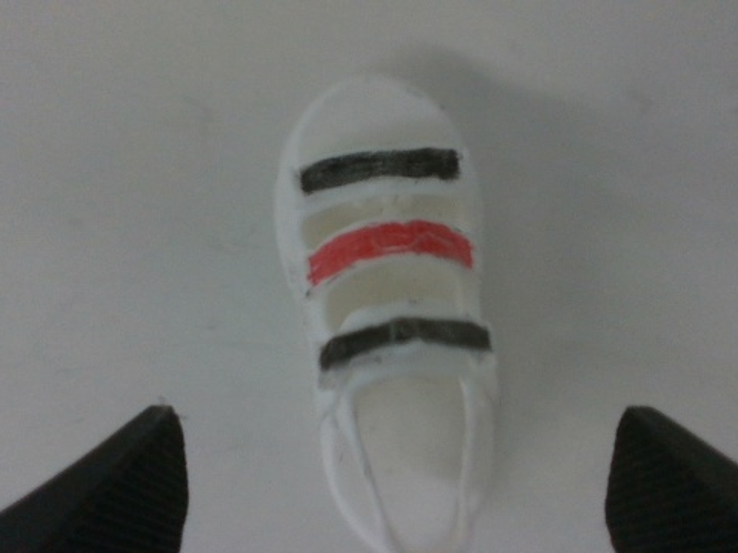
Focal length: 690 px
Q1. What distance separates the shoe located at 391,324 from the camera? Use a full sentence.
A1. The distance from the camera to the shoe located at 391,324 is 6.9 inches.

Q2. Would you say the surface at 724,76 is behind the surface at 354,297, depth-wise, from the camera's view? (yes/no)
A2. Yes.

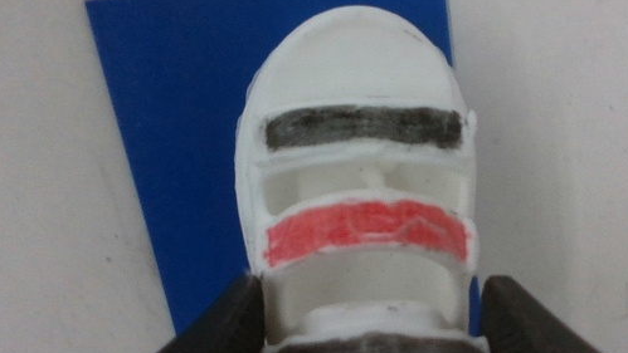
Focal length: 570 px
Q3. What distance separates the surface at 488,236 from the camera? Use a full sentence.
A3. The distance from the camera to the surface at 488,236 is 7.4 inches.

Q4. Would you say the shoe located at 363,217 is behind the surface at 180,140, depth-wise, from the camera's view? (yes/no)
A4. No.

